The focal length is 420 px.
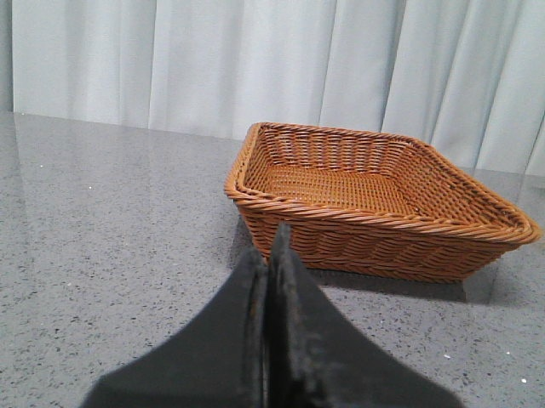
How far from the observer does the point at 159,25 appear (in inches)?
28.47

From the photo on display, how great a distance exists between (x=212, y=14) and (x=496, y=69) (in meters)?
0.513

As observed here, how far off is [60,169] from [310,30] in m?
0.457

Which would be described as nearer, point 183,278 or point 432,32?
point 183,278

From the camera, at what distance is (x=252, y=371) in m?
0.065

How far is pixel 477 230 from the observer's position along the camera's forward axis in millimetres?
296

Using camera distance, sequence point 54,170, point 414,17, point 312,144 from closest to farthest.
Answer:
point 54,170
point 312,144
point 414,17

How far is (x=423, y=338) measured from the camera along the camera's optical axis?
27.8 centimetres

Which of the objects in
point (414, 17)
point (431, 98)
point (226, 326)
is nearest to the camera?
point (226, 326)

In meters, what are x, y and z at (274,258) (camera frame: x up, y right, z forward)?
(-0.020, 0.000, 0.113)

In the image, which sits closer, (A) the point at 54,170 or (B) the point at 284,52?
(A) the point at 54,170

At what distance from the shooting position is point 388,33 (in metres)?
0.728

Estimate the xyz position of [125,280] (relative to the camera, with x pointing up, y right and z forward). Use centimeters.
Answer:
(-6.9, -10.7, 30.5)

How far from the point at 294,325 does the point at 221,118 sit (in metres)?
0.729

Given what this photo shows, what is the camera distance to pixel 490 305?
12.91 inches

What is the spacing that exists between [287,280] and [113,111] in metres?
0.768

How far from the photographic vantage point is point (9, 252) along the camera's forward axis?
323mm

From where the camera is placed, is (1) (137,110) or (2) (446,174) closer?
(2) (446,174)

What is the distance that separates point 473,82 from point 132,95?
0.618m

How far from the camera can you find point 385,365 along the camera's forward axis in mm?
65

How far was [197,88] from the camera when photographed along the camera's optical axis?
764mm

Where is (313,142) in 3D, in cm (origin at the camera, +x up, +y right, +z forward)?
(6.2, 5.9, 60.5)

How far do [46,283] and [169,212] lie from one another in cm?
15.5
